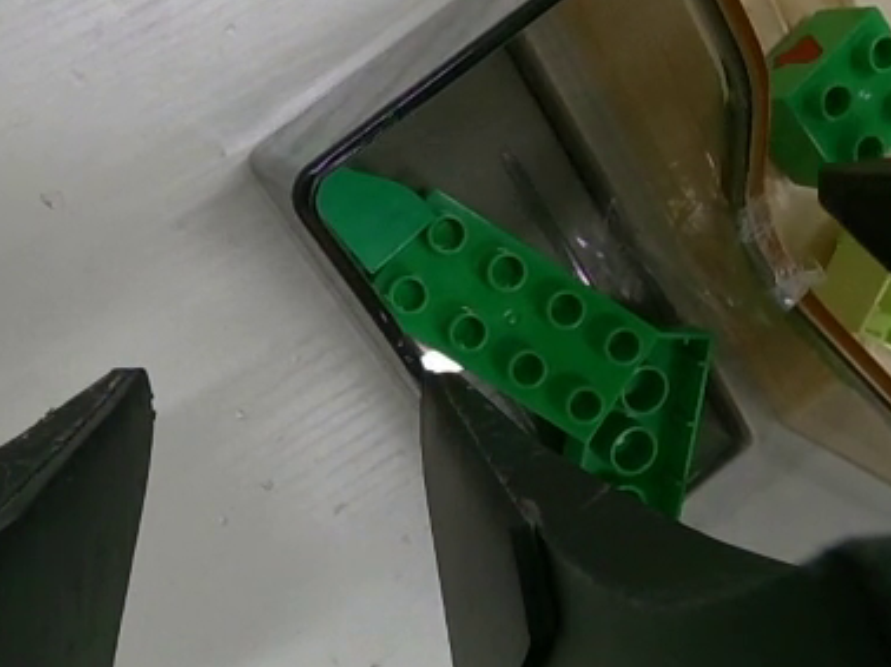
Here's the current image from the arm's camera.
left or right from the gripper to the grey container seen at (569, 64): right
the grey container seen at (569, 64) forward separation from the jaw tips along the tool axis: 3.9 in
